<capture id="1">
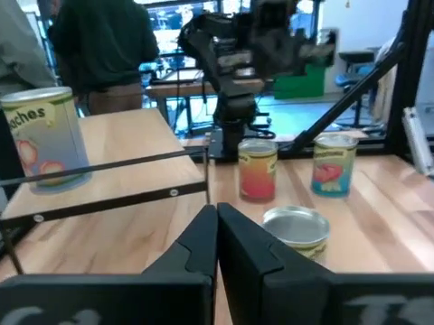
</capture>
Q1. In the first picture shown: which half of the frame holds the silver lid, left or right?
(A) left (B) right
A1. B

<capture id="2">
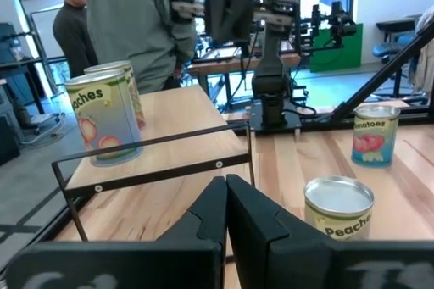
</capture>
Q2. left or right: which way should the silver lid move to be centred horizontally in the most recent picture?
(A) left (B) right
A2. A

